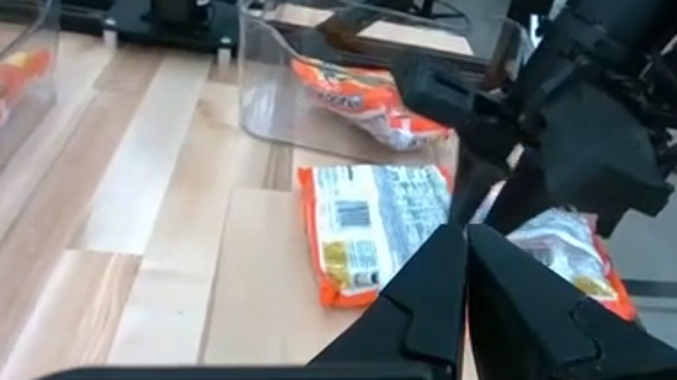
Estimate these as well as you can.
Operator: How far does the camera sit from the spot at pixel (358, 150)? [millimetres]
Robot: 502
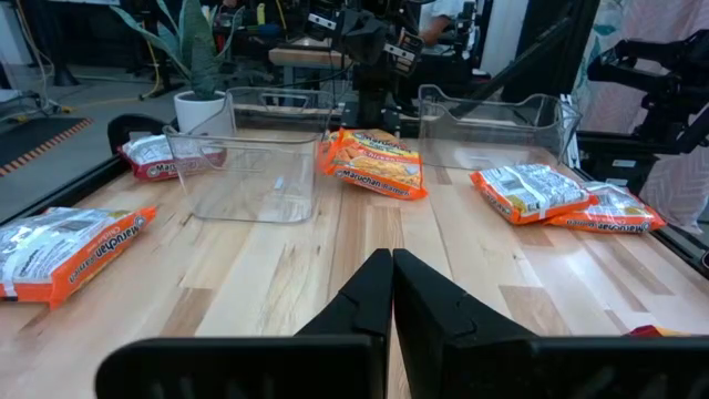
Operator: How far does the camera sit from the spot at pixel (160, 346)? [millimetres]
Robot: 35
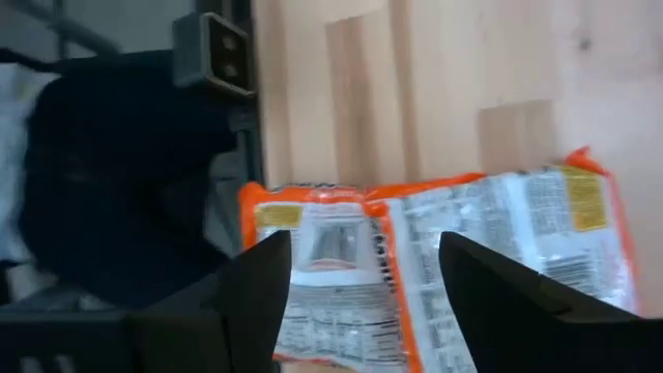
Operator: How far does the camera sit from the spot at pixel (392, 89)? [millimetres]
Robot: 198
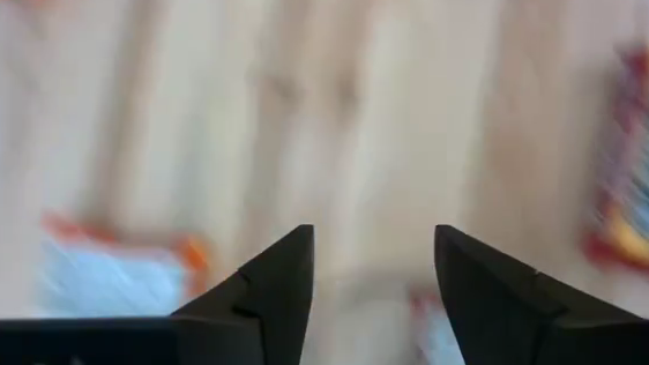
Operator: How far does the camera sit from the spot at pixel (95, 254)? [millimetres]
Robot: 286
